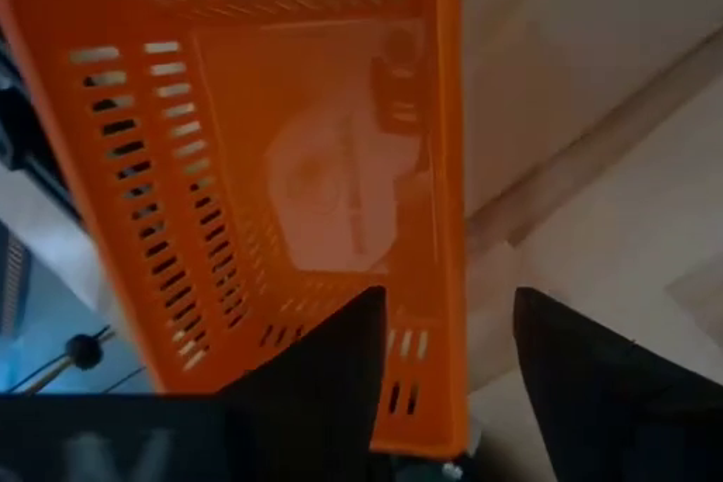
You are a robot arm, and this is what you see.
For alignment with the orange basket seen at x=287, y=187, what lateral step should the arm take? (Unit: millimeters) 64 millimeters to the left to line up with the orange basket seen at x=287, y=187.
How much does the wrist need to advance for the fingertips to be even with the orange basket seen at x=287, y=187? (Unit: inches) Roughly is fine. About 3 inches along the axis.
